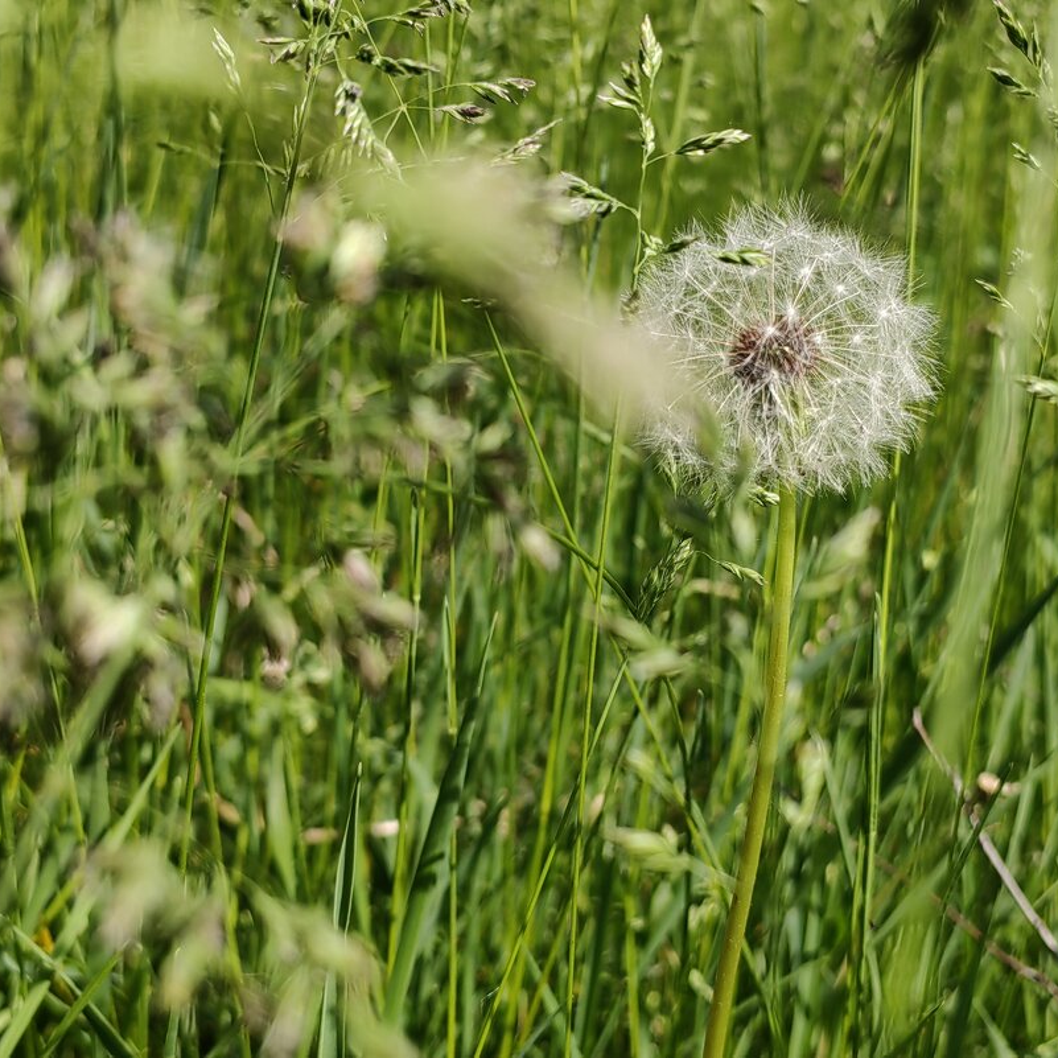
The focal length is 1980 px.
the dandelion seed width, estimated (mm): 47
